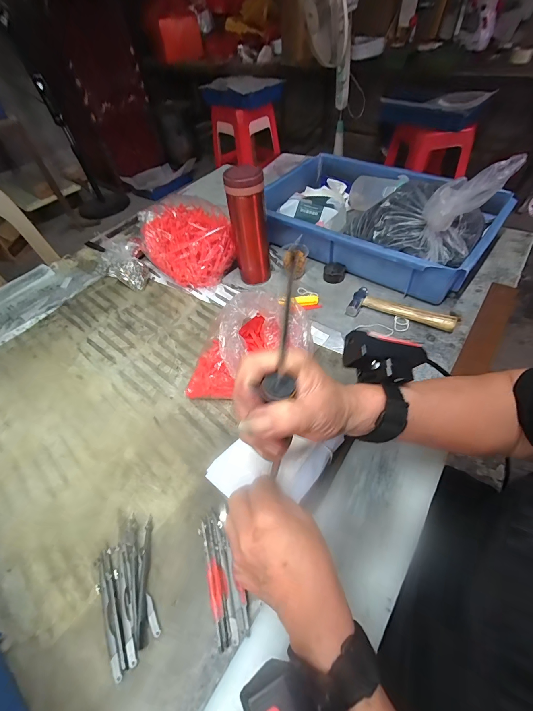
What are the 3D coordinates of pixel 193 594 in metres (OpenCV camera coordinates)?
(-0.070, 0.229, 0.295)

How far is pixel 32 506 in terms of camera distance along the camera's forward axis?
36.0 cm

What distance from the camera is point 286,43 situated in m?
1.920

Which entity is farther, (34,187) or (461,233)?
(34,187)

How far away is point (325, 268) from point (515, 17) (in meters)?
2.222

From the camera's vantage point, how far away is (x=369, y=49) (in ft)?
6.183

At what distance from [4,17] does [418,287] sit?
2277 mm

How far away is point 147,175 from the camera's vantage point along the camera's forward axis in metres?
2.425

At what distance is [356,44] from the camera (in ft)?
6.396

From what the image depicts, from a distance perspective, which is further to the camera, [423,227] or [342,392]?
[423,227]

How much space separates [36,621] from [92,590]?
0.052 meters

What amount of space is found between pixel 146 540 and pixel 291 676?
203 mm

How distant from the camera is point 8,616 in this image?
29.5 centimetres

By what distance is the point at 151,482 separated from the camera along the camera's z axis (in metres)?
0.363

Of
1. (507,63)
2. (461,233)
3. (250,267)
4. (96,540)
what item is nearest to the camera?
(96,540)

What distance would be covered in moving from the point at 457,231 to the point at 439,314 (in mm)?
124

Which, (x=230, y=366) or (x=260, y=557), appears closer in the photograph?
(x=260, y=557)

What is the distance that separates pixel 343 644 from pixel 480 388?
0.756 ft

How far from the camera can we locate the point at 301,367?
0.209 meters

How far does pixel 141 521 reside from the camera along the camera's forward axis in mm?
337

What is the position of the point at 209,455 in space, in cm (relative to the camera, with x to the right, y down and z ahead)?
(-7.0, 12.3, 37.9)

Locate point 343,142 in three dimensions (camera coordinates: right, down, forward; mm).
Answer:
(523, -1451, 2101)

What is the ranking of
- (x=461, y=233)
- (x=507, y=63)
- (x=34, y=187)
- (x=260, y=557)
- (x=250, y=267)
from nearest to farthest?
1. (x=260, y=557)
2. (x=461, y=233)
3. (x=250, y=267)
4. (x=507, y=63)
5. (x=34, y=187)
